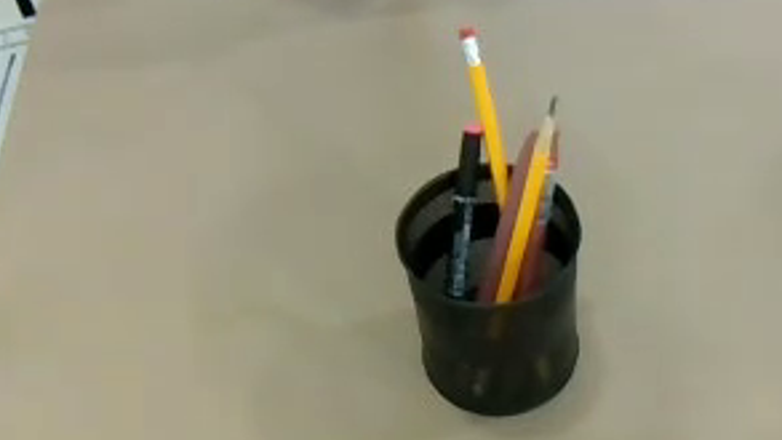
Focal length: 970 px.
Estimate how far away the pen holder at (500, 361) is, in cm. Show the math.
Actual size ~ 12.1 cm
Edges: (488, 169), (488, 414)
Size in the image = 414 - 169 = 245 px
Depth = focal length * actual size / size in the image = 970 * 12.1 / 245 = 47.9 cm
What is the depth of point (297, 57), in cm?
67.4
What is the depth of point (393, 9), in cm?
69.7
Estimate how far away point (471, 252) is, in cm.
46.5
